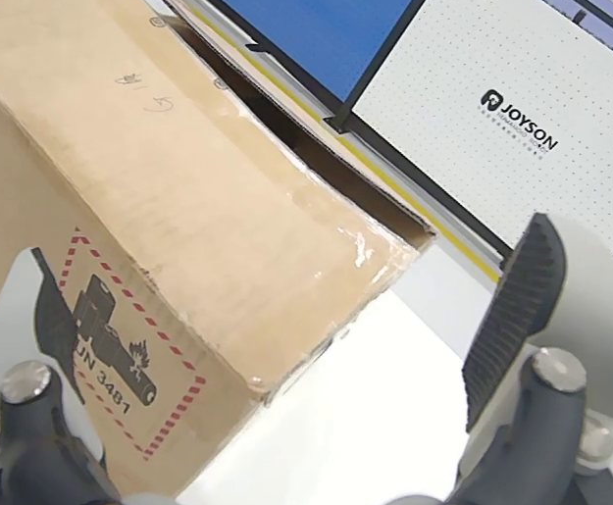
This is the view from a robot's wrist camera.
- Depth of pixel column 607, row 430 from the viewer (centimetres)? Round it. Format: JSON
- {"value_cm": 8}
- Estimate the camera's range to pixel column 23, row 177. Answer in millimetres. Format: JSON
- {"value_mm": 226}
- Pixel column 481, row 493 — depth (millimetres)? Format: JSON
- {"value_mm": 67}
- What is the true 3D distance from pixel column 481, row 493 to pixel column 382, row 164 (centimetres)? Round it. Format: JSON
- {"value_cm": 235}
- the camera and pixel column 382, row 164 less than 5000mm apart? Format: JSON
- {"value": true}
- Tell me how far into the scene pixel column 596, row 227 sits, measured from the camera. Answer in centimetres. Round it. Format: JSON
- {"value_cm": 214}
